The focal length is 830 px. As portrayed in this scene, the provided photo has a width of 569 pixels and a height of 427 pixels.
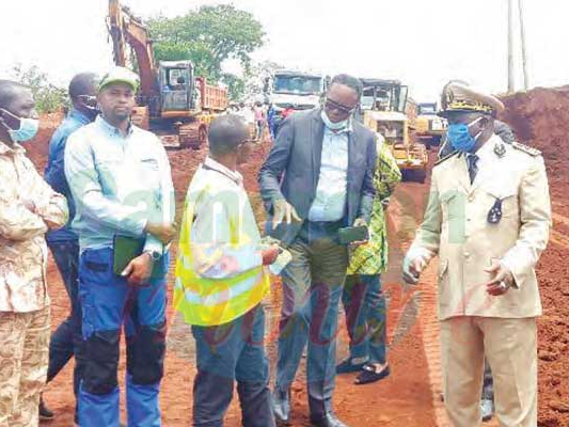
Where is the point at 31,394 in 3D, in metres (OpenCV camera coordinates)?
(-1.15, 0.82, 3.74)

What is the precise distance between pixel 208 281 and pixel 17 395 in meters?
0.97

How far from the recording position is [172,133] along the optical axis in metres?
27.7

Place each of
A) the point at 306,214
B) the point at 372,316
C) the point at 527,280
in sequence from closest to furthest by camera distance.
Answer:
the point at 527,280 < the point at 306,214 < the point at 372,316

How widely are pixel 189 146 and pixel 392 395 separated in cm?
2144

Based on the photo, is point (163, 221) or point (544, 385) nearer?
point (163, 221)

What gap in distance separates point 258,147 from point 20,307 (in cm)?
2684

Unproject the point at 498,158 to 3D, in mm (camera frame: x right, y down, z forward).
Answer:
(964, -248, 3736)

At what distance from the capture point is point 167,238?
4079 mm

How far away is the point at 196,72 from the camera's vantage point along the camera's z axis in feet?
184

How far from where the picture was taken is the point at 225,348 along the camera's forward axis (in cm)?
383

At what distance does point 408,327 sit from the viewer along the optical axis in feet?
24.7

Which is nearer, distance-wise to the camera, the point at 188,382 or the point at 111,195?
the point at 111,195

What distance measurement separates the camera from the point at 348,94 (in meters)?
4.85

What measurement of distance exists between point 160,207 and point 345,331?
11.9 ft

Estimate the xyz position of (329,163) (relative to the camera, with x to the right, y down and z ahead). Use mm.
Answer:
(269, -298, 4963)

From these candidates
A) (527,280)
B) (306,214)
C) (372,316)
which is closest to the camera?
(527,280)

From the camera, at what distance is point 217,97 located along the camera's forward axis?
3258cm

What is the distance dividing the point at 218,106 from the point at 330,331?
28.3 m

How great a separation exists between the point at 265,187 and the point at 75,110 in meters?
1.24

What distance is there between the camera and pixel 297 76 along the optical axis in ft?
92.3

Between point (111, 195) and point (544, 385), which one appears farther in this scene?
point (544, 385)

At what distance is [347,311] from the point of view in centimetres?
625
